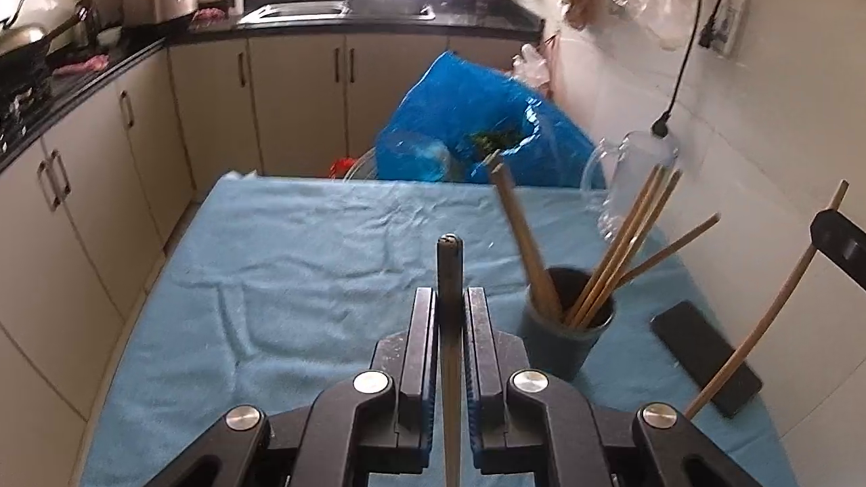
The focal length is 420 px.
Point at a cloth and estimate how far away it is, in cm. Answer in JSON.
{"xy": [279, 290], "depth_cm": 43.9}
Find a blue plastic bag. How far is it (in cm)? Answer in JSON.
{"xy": [460, 98], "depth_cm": 86.6}
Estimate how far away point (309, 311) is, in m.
0.422
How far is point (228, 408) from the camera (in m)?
0.307
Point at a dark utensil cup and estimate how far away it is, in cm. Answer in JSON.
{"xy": [557, 349], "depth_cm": 33.2}
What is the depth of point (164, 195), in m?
1.363
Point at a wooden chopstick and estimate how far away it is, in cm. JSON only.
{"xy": [791, 284], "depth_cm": 14.1}
